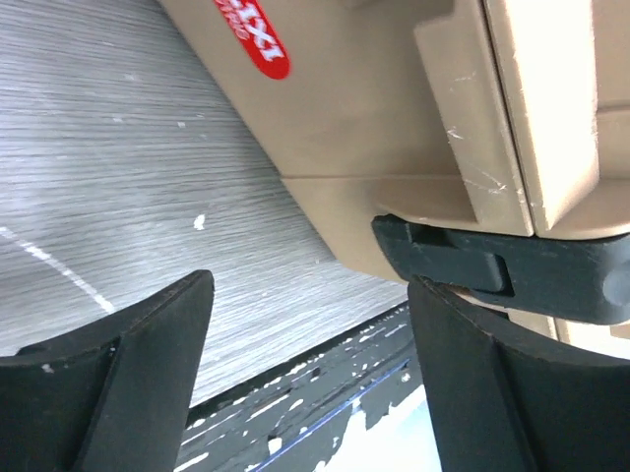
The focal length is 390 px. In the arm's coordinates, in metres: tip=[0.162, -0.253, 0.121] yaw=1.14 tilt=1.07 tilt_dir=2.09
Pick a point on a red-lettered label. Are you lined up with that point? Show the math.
Red-lettered label: at (250, 25)
Where the gripper would land if lowered vertically: (174, 254)
Error right in the picture ≈ 0.004 m
Error up in the picture ≈ 0.110 m
Picture right, in the arm's axes = (cos(yaw), sin(yaw)) = (cos(1.14), sin(1.14)) = (0.418, 0.909)
Picture up, in the arm's axes = (-sin(yaw), cos(yaw)) = (-0.909, 0.418)
Move = error right * picture right + error up * picture up = 0.004 * (0.418, 0.909) + 0.110 * (-0.909, 0.418) = (-0.098, 0.050) m
Goal = tip + move = (0.162, -0.253) + (-0.098, 0.050) = (0.064, -0.203) m
Length of the move = sqrt((-0.098)^2 + 0.050^2) = 0.110 m
Lined up (within 0.02 m)? 0.110 >= 0.02, so no
